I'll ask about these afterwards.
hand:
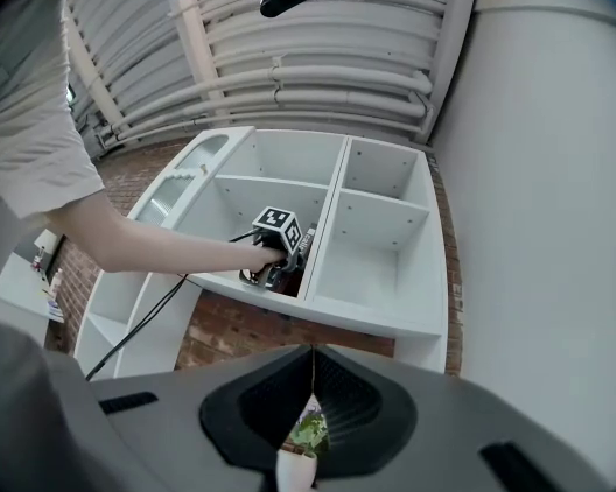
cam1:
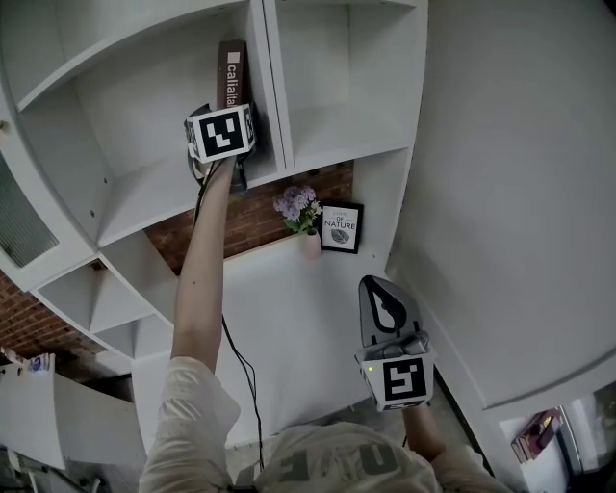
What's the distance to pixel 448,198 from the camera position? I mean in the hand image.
approximately 82.2 centimeters

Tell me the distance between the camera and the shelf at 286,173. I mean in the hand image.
approximately 82.6 centimeters

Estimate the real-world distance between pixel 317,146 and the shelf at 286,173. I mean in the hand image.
approximately 21.7 centimeters

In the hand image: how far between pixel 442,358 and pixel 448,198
approximately 91.6 centimeters

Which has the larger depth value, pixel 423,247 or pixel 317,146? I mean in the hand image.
pixel 317,146

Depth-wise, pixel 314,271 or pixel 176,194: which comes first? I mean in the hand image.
pixel 314,271

